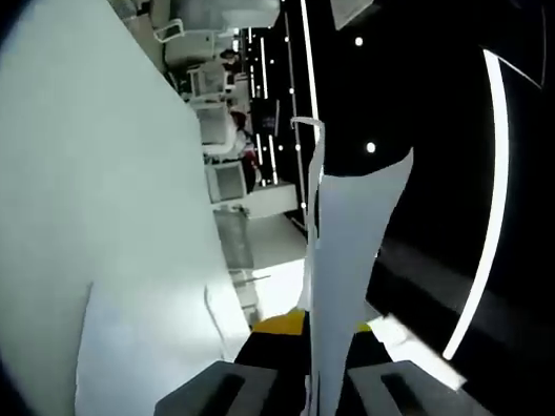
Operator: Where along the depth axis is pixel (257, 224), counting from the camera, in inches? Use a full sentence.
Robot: In camera coordinates, pixel (257, 224) has a depth of 296.1 in.
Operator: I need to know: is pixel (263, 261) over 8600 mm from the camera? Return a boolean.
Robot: False
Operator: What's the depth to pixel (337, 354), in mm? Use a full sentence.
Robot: Seen from the camera, pixel (337, 354) lies at a depth of 64 mm.
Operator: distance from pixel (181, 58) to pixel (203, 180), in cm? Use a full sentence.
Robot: Going straight from pixel (181, 58) to pixel (203, 180) covers 283.0 cm.
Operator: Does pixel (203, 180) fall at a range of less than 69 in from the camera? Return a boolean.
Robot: True
